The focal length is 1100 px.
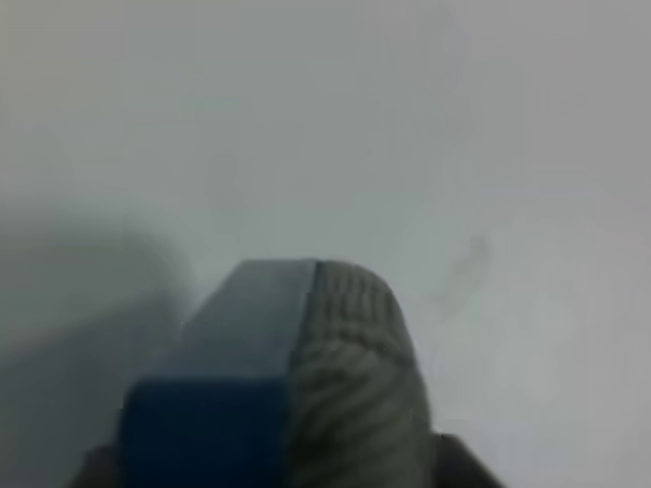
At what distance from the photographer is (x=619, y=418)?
0.854 ft

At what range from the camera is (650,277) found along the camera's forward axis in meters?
0.27

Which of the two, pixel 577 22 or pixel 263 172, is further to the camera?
pixel 577 22

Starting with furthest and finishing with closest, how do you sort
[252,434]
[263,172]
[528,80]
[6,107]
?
[528,80] → [263,172] → [6,107] → [252,434]

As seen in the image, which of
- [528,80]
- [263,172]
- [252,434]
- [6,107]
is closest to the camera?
[252,434]

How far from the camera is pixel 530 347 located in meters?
0.25

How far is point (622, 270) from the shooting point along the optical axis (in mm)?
261

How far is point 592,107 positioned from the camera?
0.26 meters

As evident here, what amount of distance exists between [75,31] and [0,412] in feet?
0.24

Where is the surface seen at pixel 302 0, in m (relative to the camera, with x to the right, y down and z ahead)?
(-0.005, -0.050, 0.226)

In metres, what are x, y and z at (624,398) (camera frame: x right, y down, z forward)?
(0.069, 0.036, 0.261)

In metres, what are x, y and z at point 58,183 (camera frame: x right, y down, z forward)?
(-0.050, -0.011, 0.204)

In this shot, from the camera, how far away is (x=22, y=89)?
0.20 m

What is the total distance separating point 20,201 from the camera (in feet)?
0.66

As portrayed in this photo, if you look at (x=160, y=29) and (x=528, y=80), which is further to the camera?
(x=528, y=80)

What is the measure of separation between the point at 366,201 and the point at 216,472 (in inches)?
5.95

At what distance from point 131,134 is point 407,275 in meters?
0.07

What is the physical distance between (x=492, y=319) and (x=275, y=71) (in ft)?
0.24

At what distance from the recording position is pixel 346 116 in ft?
0.76

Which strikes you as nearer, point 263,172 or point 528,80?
point 263,172

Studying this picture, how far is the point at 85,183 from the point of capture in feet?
0.68
